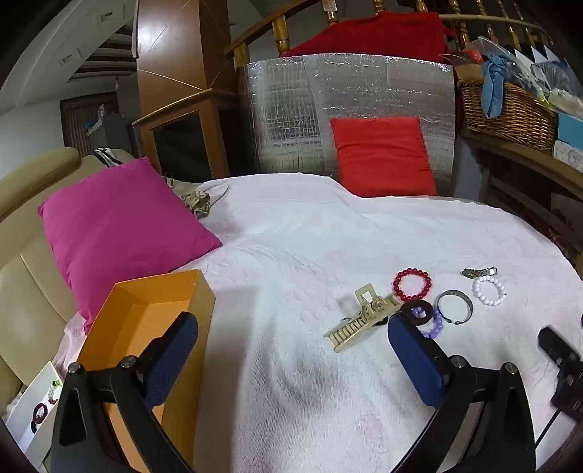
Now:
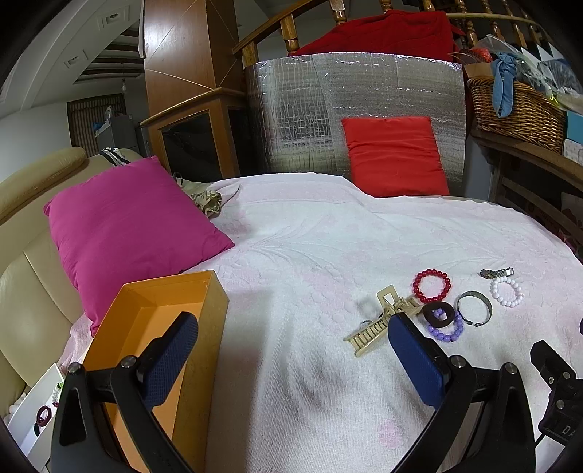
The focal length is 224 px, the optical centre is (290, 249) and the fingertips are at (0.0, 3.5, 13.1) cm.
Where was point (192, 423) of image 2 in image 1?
[179, 418]
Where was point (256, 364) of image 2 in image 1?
[240, 358]
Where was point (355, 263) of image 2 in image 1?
[337, 262]
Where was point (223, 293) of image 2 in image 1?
[210, 291]
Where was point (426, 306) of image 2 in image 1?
[406, 304]
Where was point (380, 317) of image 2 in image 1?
[359, 314]
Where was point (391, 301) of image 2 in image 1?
[369, 299]
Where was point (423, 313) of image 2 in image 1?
[402, 311]
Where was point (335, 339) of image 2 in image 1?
[315, 334]
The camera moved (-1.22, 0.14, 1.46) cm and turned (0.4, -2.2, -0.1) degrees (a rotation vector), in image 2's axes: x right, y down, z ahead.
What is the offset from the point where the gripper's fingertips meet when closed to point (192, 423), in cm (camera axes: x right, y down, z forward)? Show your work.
Match in image 1: (179, 418)
Lens distortion: too large to triangulate
Depth ≈ 14.7 cm
Right of the camera ≈ -9.2 cm
Down from the camera ≈ 16.3 cm
From the fingertips = (right, down, depth) - fingertips = (-9.2, 16.3, 14.7) - (0.0, 3.5, 13.1) = (-9.2, 12.8, 1.6) cm
Would the fingertips close on that exact spot? no
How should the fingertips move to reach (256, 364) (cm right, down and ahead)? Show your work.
Match in image 1: (240, 358)
Lens distortion: too large to triangulate
Depth ≈ 23.6 cm
Right of the camera ≈ -4.0 cm
Down from the camera ≈ 13.5 cm
From the fingertips = (right, down, depth) - fingertips = (-4.0, 13.5, 23.6) - (0.0, 3.5, 13.1) = (-4.0, 10.0, 10.5) cm
Would the fingertips close on that exact spot? no
